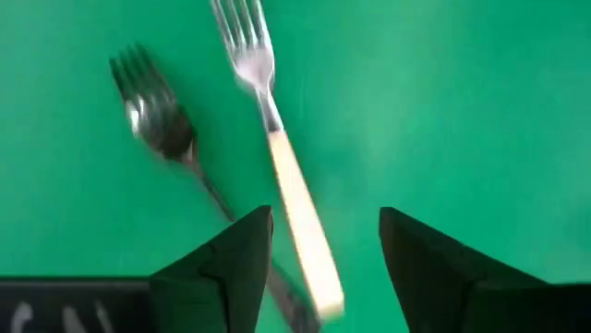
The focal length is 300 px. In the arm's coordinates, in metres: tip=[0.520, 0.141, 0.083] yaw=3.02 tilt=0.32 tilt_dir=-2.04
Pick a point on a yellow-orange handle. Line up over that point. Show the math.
Yellow-orange handle: pixel (300, 227)
Going straight down, the gripper lands at: (303, 193)
Offset right in the picture ≈ -0.003 m
Offset up in the picture ≈ -0.020 m
Picture right, in the arm's axes = (cos(yaw), sin(yaw)) = (cos(3.02), sin(3.02)) = (-0.993, 0.121)
Picture up, in the arm's axes = (-sin(yaw), cos(yaw)) = (-0.121, -0.993)
Move = offset right · picture right + offset up · picture up = -0.003 · (-0.993, 0.121) + (-0.020) · (-0.121, -0.993) = (0.005, 0.019) m
Goal = tip + move = (0.520, 0.141) + (0.005, 0.019) = (0.525, 0.160) m
Distance to move = √(0.005² + 0.019²) = 0.01965 m
Already lined up (within 0.02 m)? 0.01965 < 0.02, so yes
